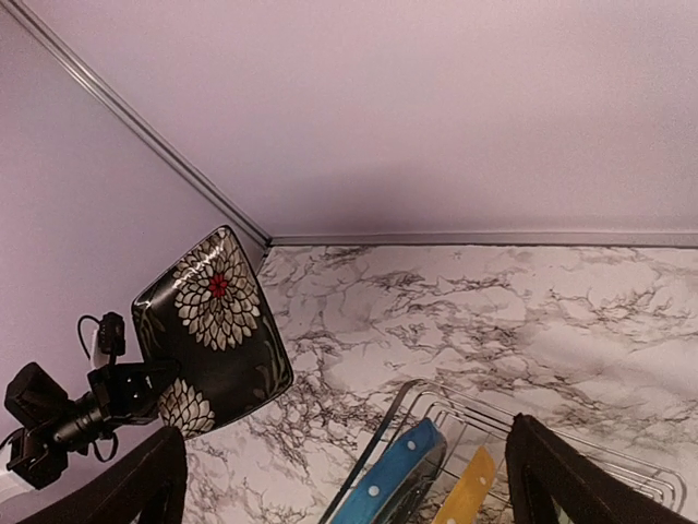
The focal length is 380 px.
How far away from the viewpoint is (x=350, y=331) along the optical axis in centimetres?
61.7

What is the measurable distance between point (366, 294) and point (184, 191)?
493 mm

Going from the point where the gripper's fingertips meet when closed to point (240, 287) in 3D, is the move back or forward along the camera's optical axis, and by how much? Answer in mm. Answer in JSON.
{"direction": "forward", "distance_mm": 287}

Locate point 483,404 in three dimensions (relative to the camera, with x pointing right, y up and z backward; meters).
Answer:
(0.178, -0.181, -0.422)

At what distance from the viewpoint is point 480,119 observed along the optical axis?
407 millimetres

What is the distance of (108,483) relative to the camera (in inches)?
2.37

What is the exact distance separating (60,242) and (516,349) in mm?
817

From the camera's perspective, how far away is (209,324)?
1.285 feet

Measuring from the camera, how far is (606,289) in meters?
0.400

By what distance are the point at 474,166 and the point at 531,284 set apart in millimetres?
180

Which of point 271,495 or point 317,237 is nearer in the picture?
point 271,495

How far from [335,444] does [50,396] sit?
0.393 m

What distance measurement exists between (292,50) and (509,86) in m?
0.269

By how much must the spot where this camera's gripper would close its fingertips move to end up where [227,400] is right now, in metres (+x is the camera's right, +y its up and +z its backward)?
(-0.120, -0.096, -0.269)

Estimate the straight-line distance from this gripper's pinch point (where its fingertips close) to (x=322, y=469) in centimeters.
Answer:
47.2

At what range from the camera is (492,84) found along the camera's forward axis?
0.358 m

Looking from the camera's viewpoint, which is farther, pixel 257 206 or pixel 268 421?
pixel 257 206

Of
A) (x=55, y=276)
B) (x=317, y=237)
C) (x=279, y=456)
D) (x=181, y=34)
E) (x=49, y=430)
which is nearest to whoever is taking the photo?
(x=49, y=430)

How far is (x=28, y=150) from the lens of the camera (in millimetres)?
544

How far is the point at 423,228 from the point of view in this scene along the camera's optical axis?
0.648 metres

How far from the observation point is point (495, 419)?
1.315ft

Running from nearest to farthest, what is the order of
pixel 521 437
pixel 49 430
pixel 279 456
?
1. pixel 521 437
2. pixel 49 430
3. pixel 279 456

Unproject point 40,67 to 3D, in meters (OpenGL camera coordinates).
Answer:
(-0.622, 0.398, -0.536)

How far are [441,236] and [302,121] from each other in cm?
29.4

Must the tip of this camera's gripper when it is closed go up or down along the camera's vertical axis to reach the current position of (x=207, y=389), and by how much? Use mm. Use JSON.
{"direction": "down", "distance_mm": 90}

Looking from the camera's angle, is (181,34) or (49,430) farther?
(181,34)

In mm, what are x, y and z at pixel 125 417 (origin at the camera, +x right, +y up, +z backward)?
(-243, -180, -354)
